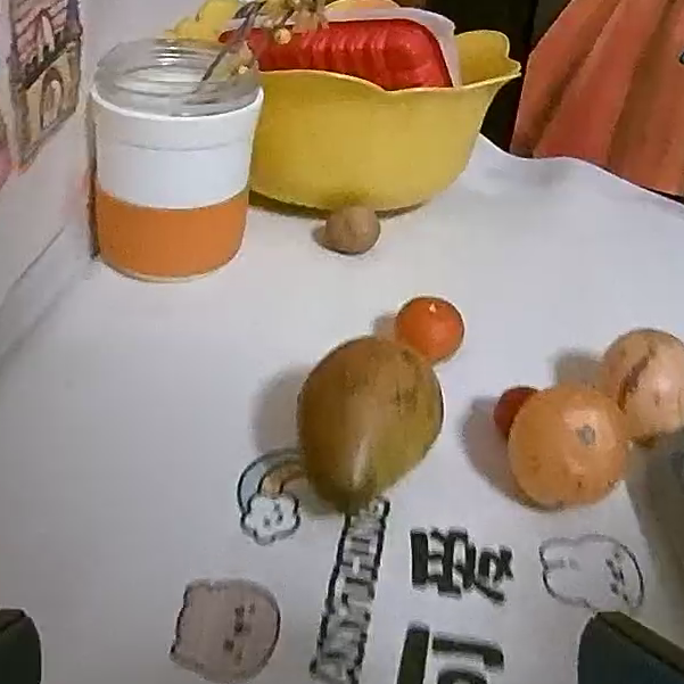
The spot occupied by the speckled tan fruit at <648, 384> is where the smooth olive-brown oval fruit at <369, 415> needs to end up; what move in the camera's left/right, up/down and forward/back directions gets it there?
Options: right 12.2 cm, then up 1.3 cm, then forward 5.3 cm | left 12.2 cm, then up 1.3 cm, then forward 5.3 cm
right 12.2 cm, then up 1.3 cm, then forward 5.3 cm
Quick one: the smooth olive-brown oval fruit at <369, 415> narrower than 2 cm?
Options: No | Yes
No
